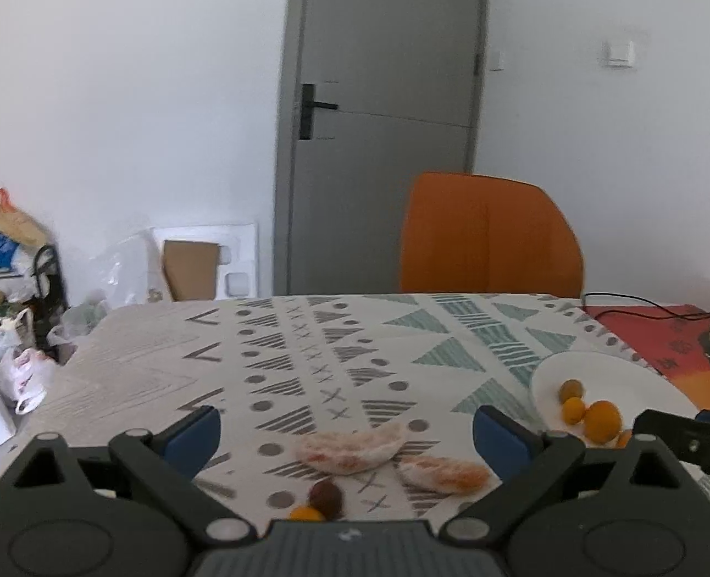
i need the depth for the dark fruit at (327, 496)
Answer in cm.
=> 23.2
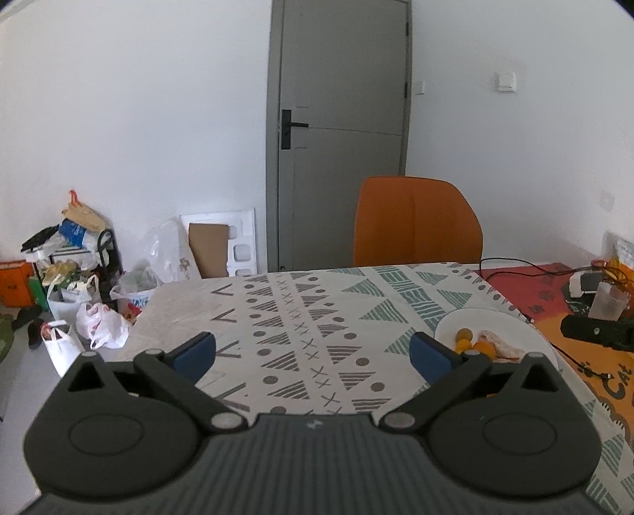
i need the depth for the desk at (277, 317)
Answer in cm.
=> 45.8
